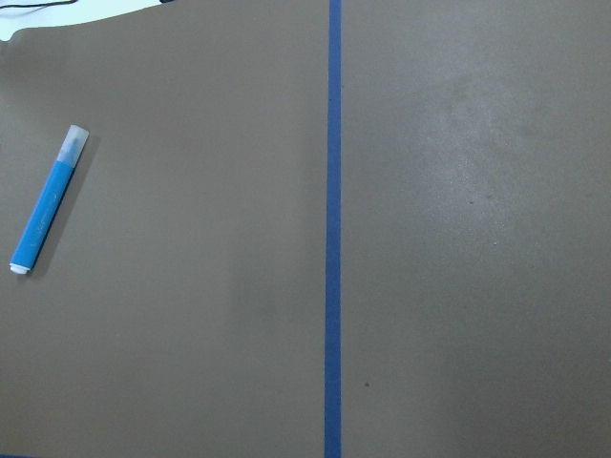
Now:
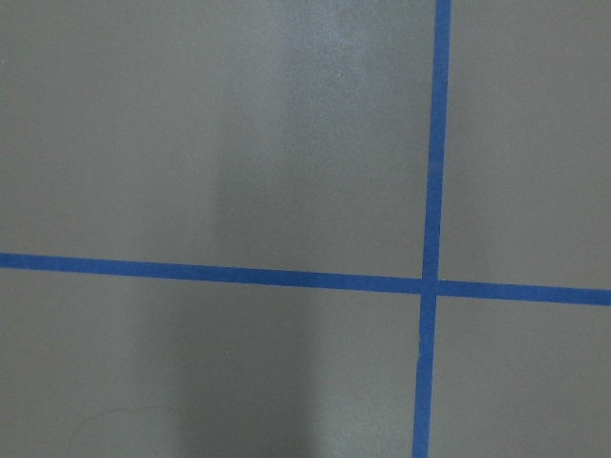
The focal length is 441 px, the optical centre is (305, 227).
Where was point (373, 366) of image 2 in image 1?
out of view
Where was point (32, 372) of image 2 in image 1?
out of view
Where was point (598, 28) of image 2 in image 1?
out of view
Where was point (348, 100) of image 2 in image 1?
out of view
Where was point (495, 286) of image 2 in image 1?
out of view
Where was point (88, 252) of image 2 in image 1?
out of view
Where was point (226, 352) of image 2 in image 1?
out of view
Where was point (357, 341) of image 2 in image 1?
out of view
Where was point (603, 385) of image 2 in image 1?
out of view
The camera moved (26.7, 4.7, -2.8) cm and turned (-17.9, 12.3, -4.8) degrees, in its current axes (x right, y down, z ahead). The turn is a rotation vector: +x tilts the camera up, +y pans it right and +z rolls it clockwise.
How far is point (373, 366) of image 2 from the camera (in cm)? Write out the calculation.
Same point in image 1: out of view, so can't triangulate
Depth by eye ≈ 28.7 cm
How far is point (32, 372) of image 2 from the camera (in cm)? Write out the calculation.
Same point in image 1: out of view, so can't triangulate
Depth by eye ≈ 29.7 cm
